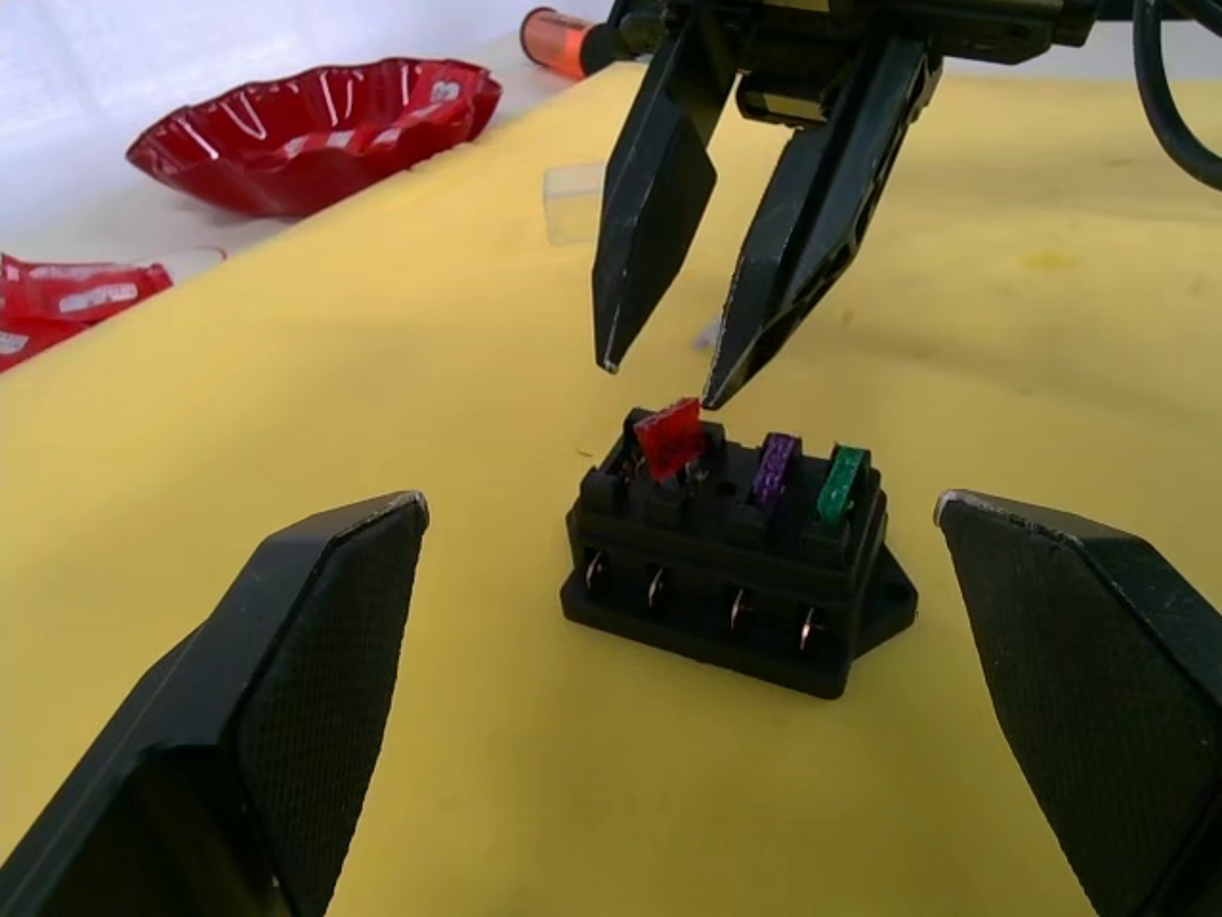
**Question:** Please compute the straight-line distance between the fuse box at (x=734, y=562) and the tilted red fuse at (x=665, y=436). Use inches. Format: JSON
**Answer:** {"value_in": 1.2}

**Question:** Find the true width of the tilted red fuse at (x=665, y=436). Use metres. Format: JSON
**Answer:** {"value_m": 0.015}

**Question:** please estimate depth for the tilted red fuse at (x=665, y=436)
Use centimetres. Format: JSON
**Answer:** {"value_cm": 16.4}

